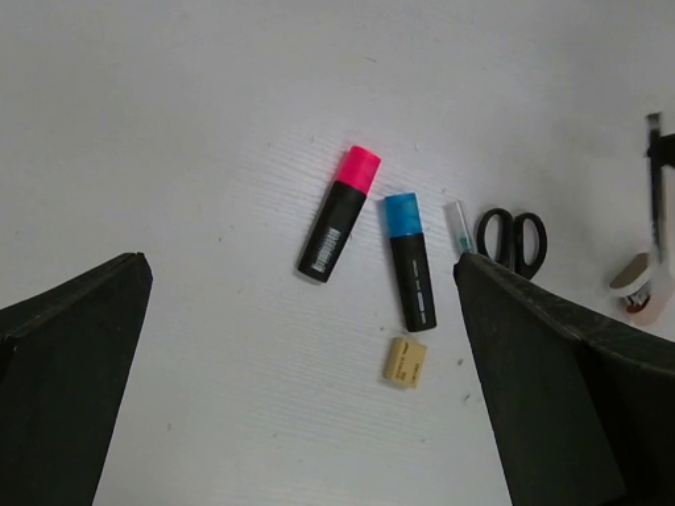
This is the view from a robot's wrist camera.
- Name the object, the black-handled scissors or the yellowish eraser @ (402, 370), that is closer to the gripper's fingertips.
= yellowish eraser
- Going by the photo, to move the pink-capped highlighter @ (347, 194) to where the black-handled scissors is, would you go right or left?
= right
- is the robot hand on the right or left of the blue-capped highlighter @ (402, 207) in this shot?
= left
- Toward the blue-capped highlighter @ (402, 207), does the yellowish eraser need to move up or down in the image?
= up
